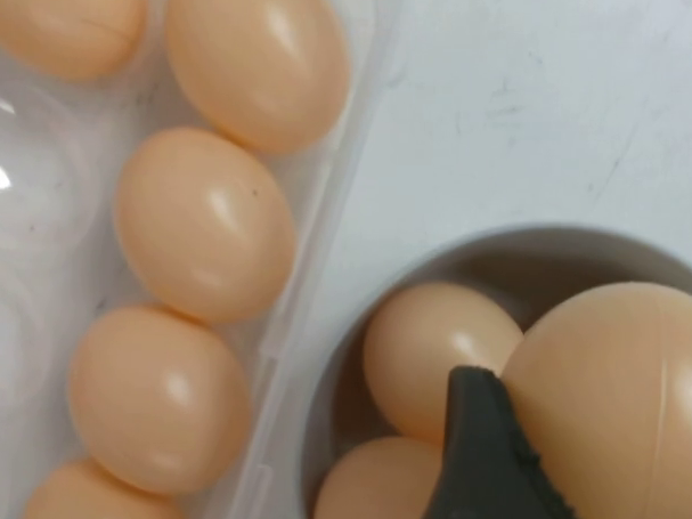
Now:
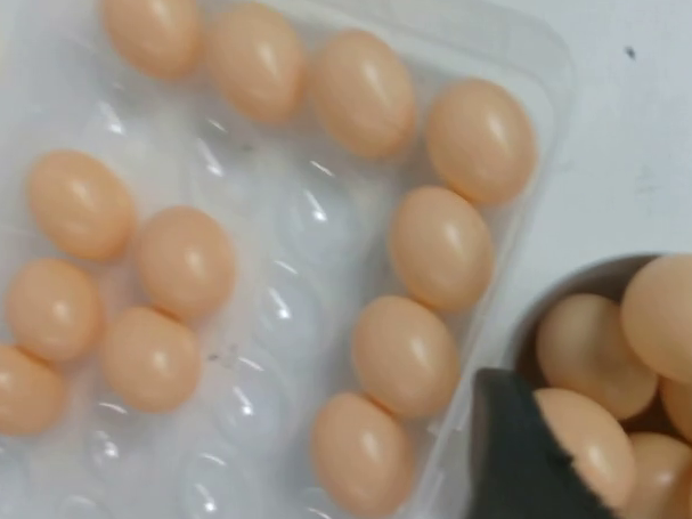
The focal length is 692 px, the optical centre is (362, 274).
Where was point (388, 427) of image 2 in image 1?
[142, 514]
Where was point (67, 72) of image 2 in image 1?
out of view
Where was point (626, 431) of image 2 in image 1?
hidden
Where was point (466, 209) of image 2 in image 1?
[241, 162]
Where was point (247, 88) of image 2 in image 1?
out of view
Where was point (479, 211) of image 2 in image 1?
[263, 163]
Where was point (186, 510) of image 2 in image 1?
out of view
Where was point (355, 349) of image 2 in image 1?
[77, 398]
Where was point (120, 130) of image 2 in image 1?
out of view
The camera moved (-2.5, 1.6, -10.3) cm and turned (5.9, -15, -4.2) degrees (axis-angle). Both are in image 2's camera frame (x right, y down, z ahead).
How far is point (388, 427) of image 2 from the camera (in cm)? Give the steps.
In image 1: (142, 514)
Lens distortion: small
Corrected for the turn = (142, 514) rotated by (-5.9, 15, 4.2) degrees = (306, 572)
Shift in y = 572 - 427 = 145 px
Pixels from centre = 572 - 274 = 298 px
Depth = (focal length * move down - pixels from centre * move ahead) / shift = (692 * 1.6 - 298 * (-10.3)) / 145 = (1107.2 - (-3069.4)) / 145 = 4176.6 / 145 = 28.8 cm
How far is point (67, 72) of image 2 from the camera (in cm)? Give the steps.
In image 1: out of view, so can't triangulate
Depth ~ 36.5 cm
